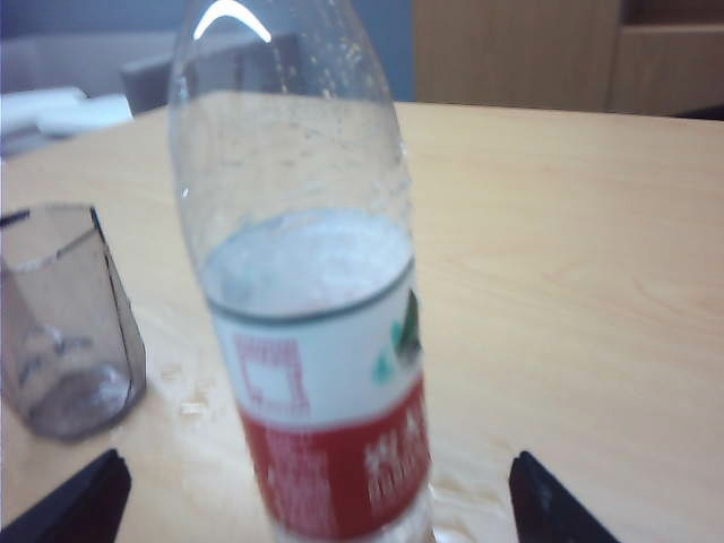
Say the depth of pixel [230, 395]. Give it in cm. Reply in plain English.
In this image, the depth of pixel [230, 395] is roughly 28.6 cm.
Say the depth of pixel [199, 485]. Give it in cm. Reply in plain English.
In this image, the depth of pixel [199, 485] is roughly 23.6 cm.
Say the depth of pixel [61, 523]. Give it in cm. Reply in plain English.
In this image, the depth of pixel [61, 523] is roughly 7.7 cm.
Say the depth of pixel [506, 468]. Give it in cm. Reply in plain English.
In this image, the depth of pixel [506, 468] is roughly 23.1 cm.
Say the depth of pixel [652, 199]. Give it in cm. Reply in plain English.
In this image, the depth of pixel [652, 199] is roughly 46.0 cm.
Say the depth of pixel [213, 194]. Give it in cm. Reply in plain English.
In this image, the depth of pixel [213, 194] is roughly 12.3 cm.
